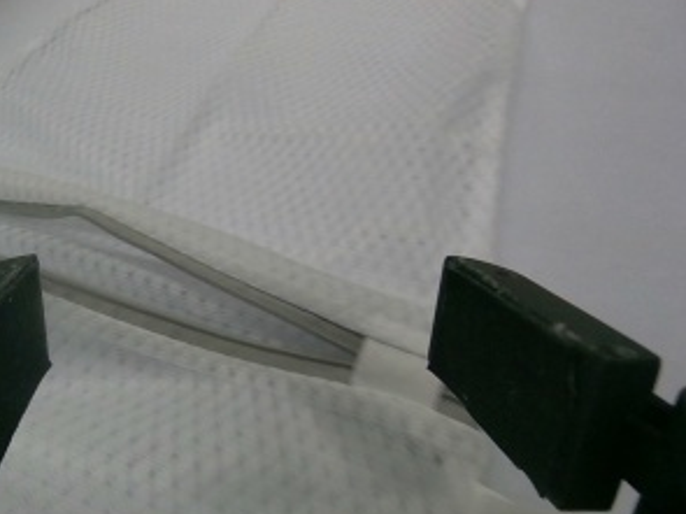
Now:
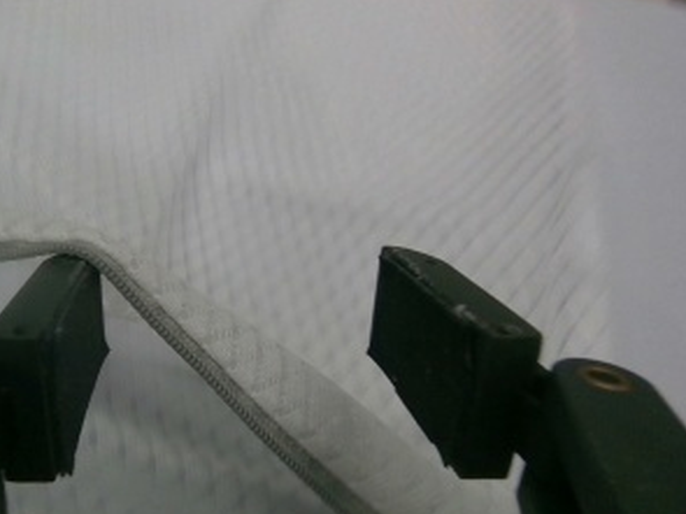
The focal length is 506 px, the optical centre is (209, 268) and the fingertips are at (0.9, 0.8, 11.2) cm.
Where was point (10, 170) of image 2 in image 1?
[74, 149]
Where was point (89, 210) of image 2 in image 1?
[118, 166]
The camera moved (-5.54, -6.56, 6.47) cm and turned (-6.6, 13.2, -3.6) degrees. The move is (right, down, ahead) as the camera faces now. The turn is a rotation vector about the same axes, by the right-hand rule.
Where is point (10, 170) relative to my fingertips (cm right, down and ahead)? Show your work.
Match in image 1: (74, 149)
Lens distortion: small
Without the rotation = (74, 149) rotated by (6.6, -13.2, 3.6) degrees = (-59, 57)
Shift in y = 57 − 170 = -113 px
Pixels from centre = 57 − 268 = -211 px
Depth = (focal length × move down − pixels from centre × move ahead) ÷ shift = (506 × (-6.56) − (-211) × 6.47) ÷ (-113) = (-3319.36 − (-1365.17)) ÷ (-113) = -1954.19 ÷ (-113) = 17.3 cm
Right of the camera = (x − centre x) × depth ÷ focal length = (10 − 209) × 17.3 ÷ 506 = -6.8 cm
Down from the camera = (y − centre y) × depth ÷ focal length = (170 − 268) × 17.3 ÷ 506 = -3.4 cm
Offset = (right, down, depth) − fingertips = (-6.8, -3.4, 17.3) − (0.9, 0.8, 11.2) = (-7.7, -4.2, 6.1) cm
Between the fingers? no
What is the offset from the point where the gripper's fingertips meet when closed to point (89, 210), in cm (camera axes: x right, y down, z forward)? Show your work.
Match in image 1: (118, 166)
Lens distortion: small
Without the rotation = (118, 166) rotated by (6.6, -13.2, 3.6) degrees = (-6, 83)
Shift in y = 83 − 210 = -127 px
Pixels from centre = 83 − 268 = -185 px
Depth = (focal length × move down − pixels from centre × move ahead) ÷ shift = (506 × (-6.56) − (-185) × 6.47) ÷ (-127) = (-3319.36 − (-1196.95)) ÷ (-127) = -2122.41 ÷ (-127) = 16.7 cm
Right of the camera = (x − centre x) × depth ÷ focal length = (89 − 209) × 16.7 ÷ 506 = -4.0 cm
Down from the camera = (y − centre y) × depth ÷ focal length = (210 − 268) × 16.7 ÷ 506 = -1.9 cm
Offset = (right, down, depth) − fingertips = (-4.0, -1.9, 16.7) − (0.9, 0.8, 11.2) = (-4.9, -2.7, 5.5) cm
Between the fingers? no
